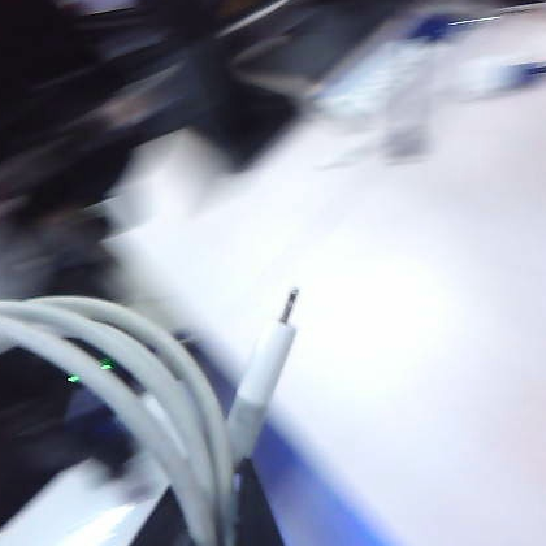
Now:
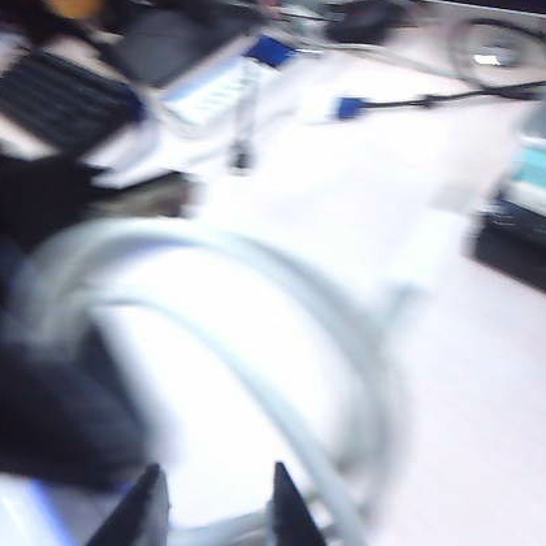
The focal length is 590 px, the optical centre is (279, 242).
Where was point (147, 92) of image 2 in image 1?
[298, 93]
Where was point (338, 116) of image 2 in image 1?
[507, 87]
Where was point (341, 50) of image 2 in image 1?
[507, 14]
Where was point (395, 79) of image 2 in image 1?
out of view
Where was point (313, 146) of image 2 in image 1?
[483, 123]
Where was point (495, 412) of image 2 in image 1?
out of view
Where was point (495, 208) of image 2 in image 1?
out of view
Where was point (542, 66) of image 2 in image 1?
out of view
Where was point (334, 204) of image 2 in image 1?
[514, 184]
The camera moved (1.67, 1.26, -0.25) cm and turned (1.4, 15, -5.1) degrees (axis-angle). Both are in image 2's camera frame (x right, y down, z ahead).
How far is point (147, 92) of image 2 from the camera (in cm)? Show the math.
Match in image 1: (298, 93)
Lens distortion: small
Without the rotation = (298, 93) rotated by (-1.4, -15, 5.1) degrees = (155, 100)
Shift in x = 155 − 147 = 8 px, too small to triangulate
Depth ≈ 89.8 cm
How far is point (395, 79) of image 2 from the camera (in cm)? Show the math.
Match in image 1: out of view, so can't triangulate
Depth ≈ 74.4 cm
